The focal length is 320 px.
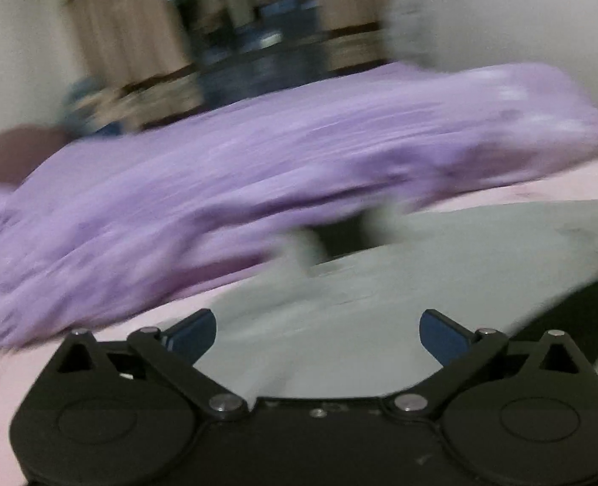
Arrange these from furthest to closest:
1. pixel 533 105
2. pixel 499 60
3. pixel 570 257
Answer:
pixel 499 60
pixel 533 105
pixel 570 257

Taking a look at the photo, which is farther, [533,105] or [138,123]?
[138,123]

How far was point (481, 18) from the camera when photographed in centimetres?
125.9

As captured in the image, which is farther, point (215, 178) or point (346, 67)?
point (346, 67)

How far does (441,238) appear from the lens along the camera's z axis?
32.6 cm

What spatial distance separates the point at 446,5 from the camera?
147.4 cm

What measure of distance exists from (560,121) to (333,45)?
200.0cm

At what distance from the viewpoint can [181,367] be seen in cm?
7.4

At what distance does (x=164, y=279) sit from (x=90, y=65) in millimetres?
2437

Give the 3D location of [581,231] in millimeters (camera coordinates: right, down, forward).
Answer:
(349, -13, 278)

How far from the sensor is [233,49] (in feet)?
8.244

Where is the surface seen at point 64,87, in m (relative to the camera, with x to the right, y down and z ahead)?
(-1.892, -1.207, 1.772)

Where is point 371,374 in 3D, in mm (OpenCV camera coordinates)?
(56, 104, 232)

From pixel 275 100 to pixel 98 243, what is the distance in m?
1.121

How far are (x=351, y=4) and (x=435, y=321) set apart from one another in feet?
8.305

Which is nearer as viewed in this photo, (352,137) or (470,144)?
(470,144)

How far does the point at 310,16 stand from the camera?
2.422 meters

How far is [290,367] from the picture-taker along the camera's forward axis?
0.254 meters

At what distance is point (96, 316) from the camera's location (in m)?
0.362

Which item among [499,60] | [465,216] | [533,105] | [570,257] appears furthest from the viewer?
[499,60]

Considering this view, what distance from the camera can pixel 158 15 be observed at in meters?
1.618

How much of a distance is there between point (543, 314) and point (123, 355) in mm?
309

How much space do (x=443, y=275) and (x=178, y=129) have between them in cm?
135.2
